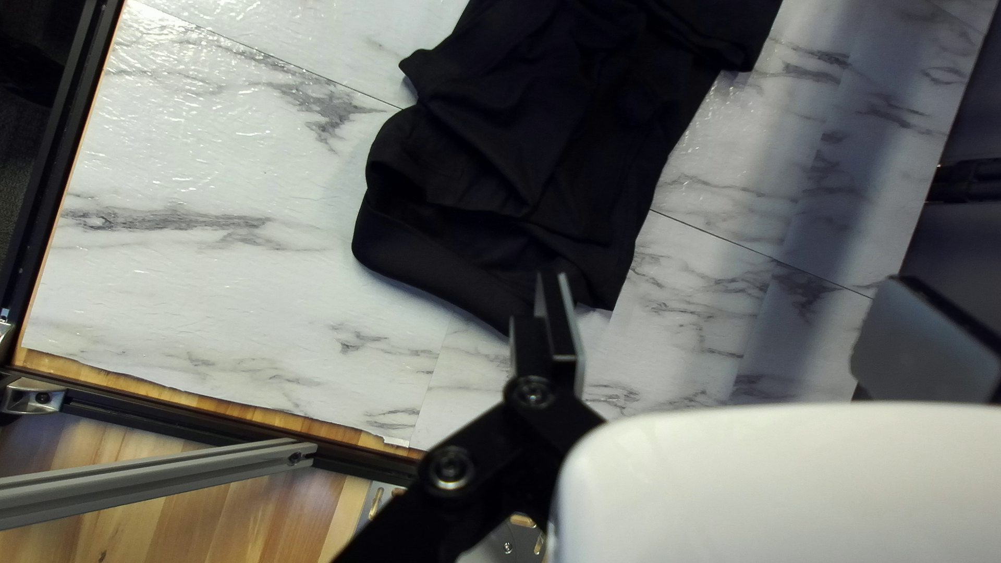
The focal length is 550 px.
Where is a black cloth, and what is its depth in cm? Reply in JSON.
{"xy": [561, 85], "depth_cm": 45.4}
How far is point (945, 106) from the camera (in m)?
0.599
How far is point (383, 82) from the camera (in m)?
0.448
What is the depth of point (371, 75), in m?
0.445
